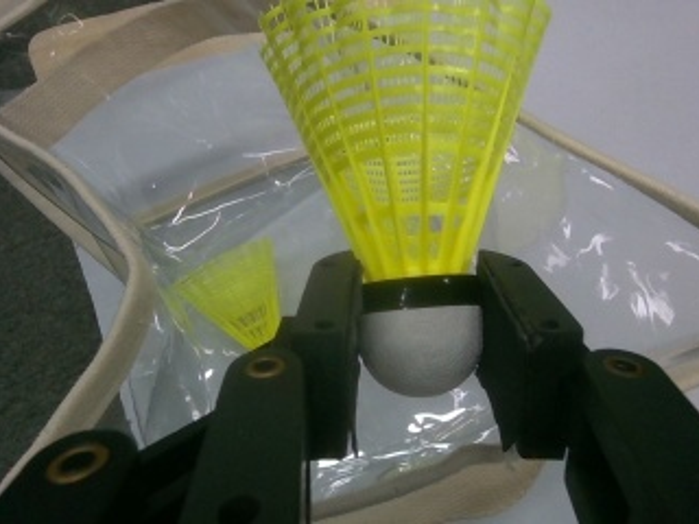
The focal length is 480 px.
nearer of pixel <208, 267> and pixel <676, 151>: pixel <208, 267>
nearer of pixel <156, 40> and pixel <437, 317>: pixel <437, 317>
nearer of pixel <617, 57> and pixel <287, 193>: pixel <287, 193>
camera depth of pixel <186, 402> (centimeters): 29.4
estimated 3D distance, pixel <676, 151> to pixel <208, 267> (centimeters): 38.8
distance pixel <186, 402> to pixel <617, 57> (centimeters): 45.9
